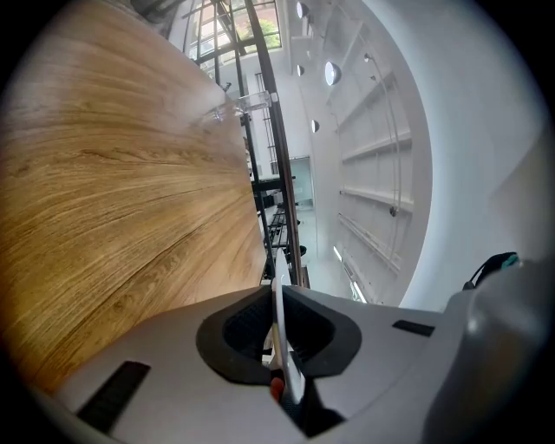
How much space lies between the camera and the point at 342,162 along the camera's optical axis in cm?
464.3

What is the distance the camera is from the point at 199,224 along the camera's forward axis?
0.294 m

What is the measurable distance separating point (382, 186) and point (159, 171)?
4.123 meters

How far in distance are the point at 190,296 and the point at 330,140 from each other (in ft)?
19.359

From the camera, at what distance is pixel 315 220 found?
5723 mm

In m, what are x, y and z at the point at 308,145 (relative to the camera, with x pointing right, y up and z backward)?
(1.385, 3.208, -4.929)

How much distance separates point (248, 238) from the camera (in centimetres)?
60.6

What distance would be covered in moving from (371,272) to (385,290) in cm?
74.3

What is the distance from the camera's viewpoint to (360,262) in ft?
13.129

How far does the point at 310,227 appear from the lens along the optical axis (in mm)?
5743

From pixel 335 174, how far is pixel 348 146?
1253mm

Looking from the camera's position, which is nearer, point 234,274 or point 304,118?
point 234,274

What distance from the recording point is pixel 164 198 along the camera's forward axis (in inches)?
7.74

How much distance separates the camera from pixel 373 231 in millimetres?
3389

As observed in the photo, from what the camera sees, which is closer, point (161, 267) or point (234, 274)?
point (161, 267)

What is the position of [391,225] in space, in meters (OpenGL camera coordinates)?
(2.824, -0.085, -2.554)

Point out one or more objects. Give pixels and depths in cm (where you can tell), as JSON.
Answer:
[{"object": "table", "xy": [112, 216]}, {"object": "bottle", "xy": [234, 108], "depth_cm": 36.5}]

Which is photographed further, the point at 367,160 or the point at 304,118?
the point at 304,118
